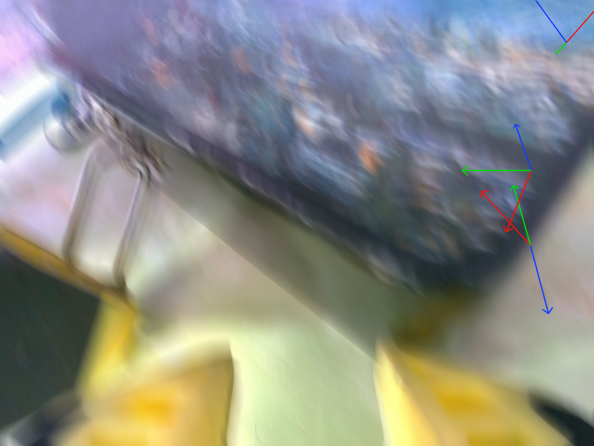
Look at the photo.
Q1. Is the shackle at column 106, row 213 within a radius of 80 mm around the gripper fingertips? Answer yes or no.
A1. No.

